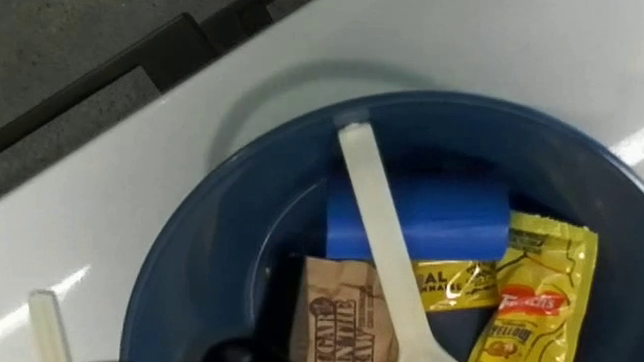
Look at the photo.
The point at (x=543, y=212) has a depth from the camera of 25.6 centimeters.
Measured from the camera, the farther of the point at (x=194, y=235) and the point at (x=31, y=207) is the point at (x=31, y=207).
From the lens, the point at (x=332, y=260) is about 26.1 centimeters away.
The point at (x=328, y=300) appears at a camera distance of 26.7 centimeters.
